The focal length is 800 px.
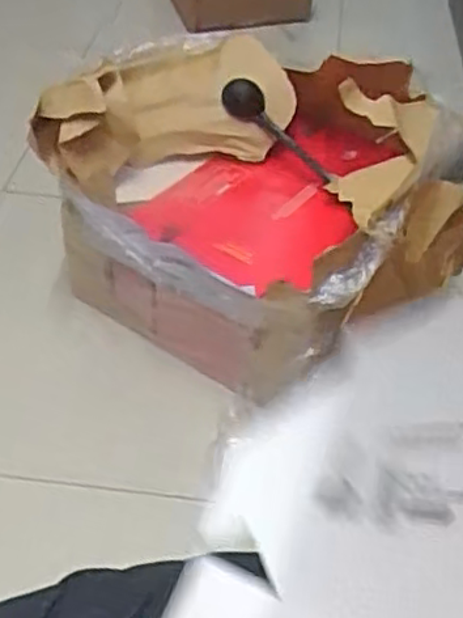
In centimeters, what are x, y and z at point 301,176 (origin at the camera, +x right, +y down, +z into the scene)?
(7.0, -13.4, 79.4)

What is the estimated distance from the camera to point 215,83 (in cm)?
82.9

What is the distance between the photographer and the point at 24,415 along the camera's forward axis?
87.1 cm

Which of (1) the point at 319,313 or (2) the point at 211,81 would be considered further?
(2) the point at 211,81

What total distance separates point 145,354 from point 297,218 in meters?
0.205

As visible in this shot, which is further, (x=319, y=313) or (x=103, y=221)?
(x=103, y=221)

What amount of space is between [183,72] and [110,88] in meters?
0.112

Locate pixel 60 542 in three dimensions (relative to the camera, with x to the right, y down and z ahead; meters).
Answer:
(-0.145, 0.197, 0.679)

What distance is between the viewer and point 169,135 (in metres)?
0.817

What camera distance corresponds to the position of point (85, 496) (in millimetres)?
669

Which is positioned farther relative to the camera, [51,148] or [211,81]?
[211,81]

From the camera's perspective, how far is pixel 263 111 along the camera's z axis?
81.9cm

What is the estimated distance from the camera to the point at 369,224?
0.640 metres

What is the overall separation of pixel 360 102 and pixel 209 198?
0.579 feet

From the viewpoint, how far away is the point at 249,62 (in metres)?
0.816

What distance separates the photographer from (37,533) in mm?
681

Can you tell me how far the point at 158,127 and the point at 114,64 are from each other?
7.7cm

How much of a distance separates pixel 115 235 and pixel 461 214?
11.96 inches

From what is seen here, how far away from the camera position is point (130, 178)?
2.593 feet

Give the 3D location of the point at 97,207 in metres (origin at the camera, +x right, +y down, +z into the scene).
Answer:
(-0.122, -0.093, 0.727)

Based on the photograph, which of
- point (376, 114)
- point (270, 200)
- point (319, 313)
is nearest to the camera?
point (319, 313)

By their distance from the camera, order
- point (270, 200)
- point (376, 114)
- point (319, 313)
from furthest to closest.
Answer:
point (270, 200) > point (376, 114) > point (319, 313)

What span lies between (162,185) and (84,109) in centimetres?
11.5
